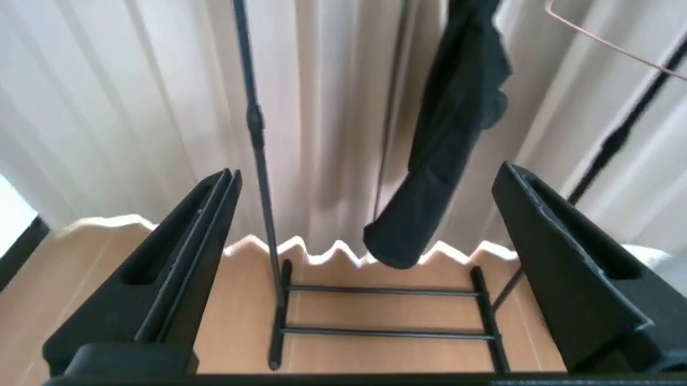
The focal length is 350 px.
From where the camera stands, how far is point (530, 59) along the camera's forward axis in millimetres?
874

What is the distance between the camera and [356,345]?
1.228 metres

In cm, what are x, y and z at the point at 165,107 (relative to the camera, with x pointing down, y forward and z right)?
(-24.7, 105.5, -51.8)

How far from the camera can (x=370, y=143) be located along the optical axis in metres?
1.075

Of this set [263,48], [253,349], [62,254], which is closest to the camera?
[263,48]

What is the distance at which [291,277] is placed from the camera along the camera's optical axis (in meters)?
1.418

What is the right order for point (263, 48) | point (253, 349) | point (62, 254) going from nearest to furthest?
point (263, 48), point (253, 349), point (62, 254)

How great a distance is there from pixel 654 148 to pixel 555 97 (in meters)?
0.419

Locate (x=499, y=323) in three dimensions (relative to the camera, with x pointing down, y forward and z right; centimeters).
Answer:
(49.4, 129.4, 59.5)

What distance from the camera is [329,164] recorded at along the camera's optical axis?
1.127 meters

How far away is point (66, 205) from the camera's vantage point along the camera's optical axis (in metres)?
1.430

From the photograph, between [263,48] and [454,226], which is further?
[454,226]

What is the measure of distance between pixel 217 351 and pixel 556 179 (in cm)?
128.1

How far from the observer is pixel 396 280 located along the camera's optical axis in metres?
1.416

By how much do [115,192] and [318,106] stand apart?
0.931 meters

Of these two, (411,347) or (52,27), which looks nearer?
(52,27)

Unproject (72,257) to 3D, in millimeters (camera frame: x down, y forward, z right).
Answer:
(286, 1466, -1114)

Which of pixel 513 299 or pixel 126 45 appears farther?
pixel 513 299

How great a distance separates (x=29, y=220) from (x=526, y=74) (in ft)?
6.271

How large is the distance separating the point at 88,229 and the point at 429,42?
5.288 feet

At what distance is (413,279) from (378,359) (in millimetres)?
358

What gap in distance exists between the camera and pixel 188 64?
94.6cm

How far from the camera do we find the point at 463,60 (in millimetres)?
506
